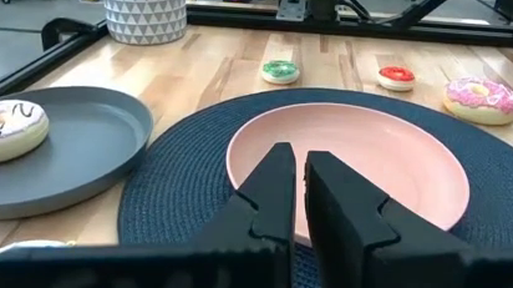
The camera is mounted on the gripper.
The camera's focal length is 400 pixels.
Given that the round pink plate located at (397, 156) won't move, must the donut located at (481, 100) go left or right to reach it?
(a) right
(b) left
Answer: b
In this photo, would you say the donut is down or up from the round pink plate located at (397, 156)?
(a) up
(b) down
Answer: a
